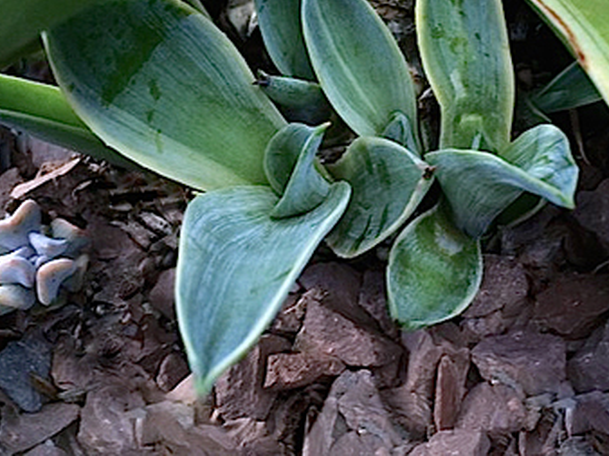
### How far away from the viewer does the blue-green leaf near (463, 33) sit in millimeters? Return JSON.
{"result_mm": 664}

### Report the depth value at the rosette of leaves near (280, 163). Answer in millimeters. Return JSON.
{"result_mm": 647}

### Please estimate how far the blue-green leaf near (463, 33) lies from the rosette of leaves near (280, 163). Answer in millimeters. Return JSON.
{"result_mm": 97}

